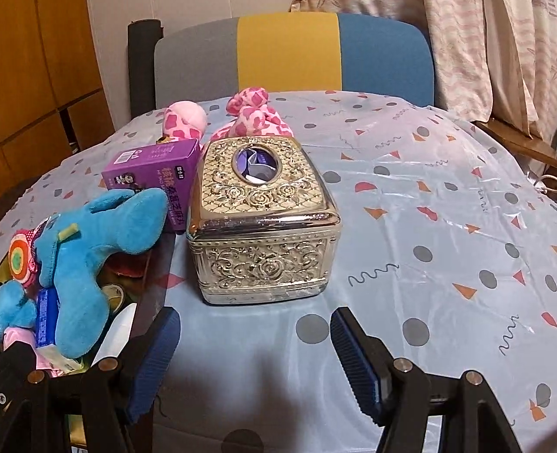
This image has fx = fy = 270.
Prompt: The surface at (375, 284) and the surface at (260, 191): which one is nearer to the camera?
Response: surface at (260, 191)

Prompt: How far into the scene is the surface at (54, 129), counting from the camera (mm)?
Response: 849

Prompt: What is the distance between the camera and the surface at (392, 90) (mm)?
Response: 818

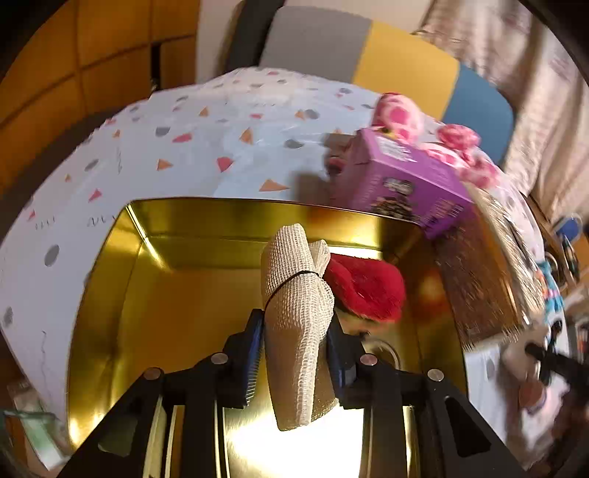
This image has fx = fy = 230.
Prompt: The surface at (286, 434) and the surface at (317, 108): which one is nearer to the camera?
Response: surface at (286, 434)

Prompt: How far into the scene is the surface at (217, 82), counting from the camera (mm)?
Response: 471

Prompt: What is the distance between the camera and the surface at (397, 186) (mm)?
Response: 161

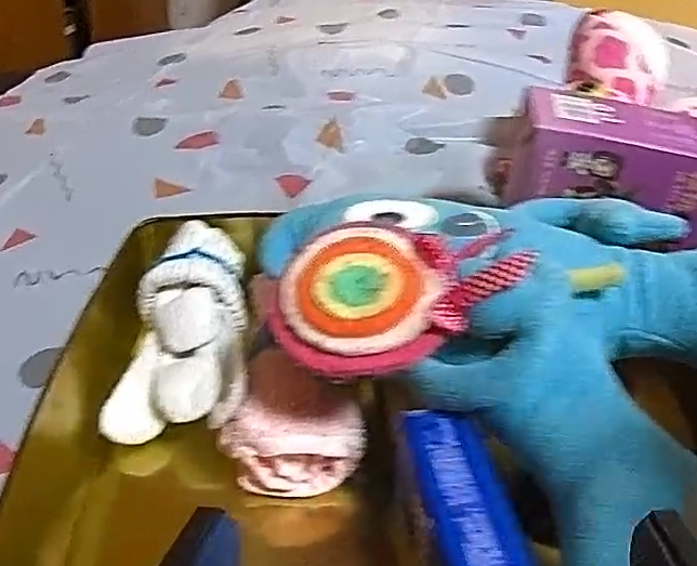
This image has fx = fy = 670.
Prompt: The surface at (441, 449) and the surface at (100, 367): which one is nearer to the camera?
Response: surface at (441, 449)

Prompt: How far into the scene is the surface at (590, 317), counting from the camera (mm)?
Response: 222

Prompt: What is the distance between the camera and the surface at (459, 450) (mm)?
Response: 206

